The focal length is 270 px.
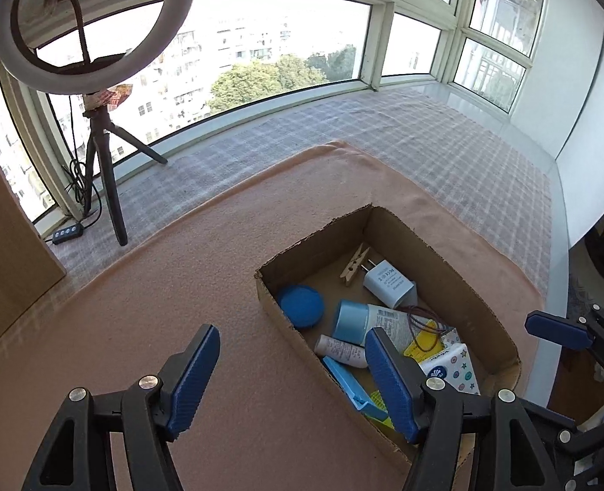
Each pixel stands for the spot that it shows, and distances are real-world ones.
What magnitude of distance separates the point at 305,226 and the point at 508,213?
1.478 ft

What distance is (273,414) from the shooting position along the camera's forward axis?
213mm

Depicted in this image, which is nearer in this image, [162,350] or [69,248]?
[162,350]

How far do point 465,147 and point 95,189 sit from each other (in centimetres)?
86.9

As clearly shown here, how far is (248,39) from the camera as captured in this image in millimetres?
438

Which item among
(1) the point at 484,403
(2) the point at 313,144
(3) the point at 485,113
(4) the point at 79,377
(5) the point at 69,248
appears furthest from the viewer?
(3) the point at 485,113

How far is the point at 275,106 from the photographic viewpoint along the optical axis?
0.576 meters

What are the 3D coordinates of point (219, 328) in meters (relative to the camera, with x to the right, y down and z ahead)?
(-0.087, 0.088, 0.262)

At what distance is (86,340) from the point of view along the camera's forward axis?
22.7cm

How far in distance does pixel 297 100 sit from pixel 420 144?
1.058 ft

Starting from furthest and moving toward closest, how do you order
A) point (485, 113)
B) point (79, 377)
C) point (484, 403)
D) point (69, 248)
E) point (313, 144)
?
point (485, 113) > point (313, 144) > point (69, 248) > point (79, 377) > point (484, 403)

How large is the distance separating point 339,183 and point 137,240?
1.062ft

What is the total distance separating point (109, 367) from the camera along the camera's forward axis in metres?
0.215

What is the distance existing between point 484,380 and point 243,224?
373 millimetres

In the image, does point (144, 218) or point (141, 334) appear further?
point (144, 218)

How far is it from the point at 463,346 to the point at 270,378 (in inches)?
7.46

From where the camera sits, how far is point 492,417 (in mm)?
54

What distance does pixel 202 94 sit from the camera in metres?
0.459

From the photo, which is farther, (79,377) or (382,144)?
(382,144)

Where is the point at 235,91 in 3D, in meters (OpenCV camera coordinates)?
(-0.145, -0.346, 0.511)

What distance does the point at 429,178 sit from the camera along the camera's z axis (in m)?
0.467

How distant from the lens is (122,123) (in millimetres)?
370

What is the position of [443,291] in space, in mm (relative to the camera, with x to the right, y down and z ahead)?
(162, 50, 269)
